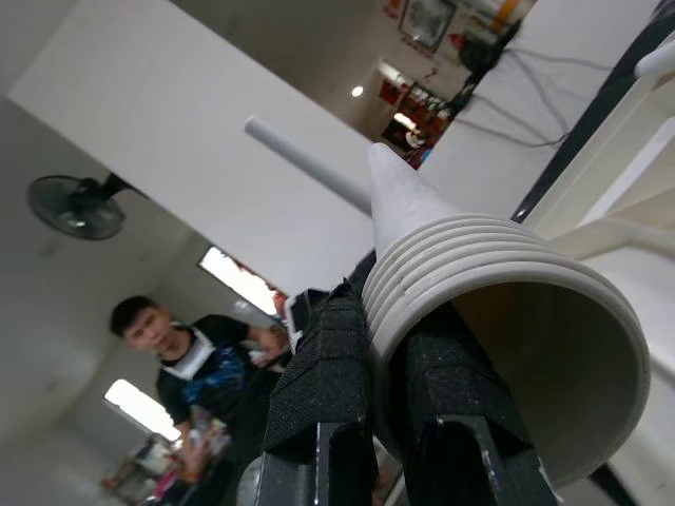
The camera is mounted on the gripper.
**Question:** depth of the spot at (546, 231)
1: 485 millimeters
2: 240 millimeters
**Answer:** 1: 485 millimeters

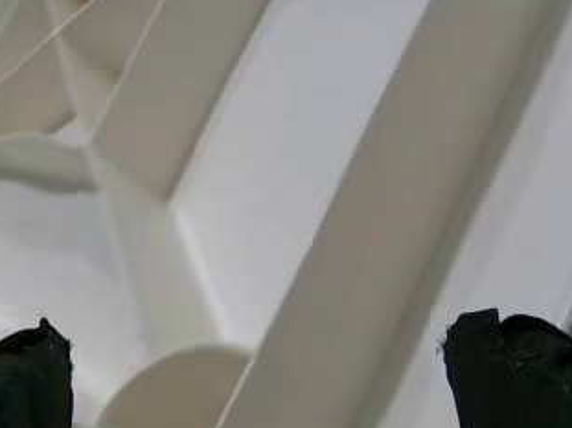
**Question:** depth of the spot at (234, 423)
1: 263 millimeters
2: 133 millimeters
**Answer:** 2: 133 millimeters

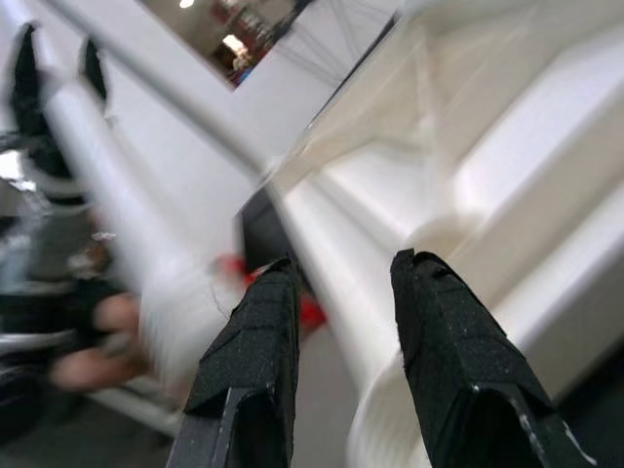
**Question:** depth of the spot at (491, 329)
1: 188 millimeters
2: 67 millimeters
3: 95 millimeters
4: 133 millimeters
**Answer:** 2: 67 millimeters

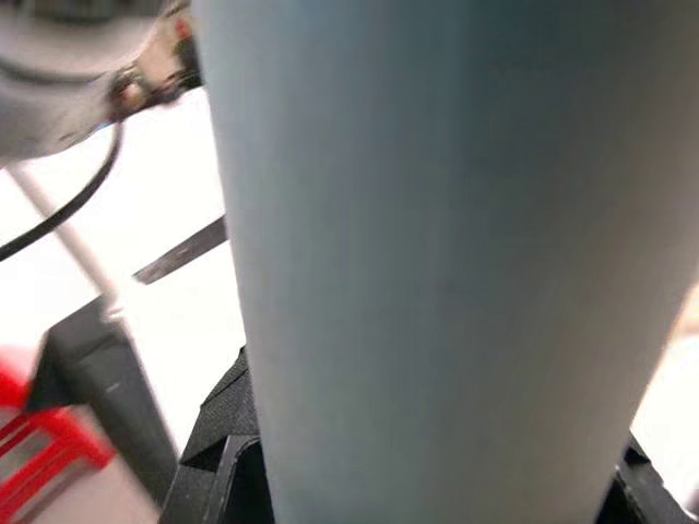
**Question:** depth of the spot at (688, 142)
1: 48 millimeters
2: 26 millimeters
**Answer:** 1: 48 millimeters

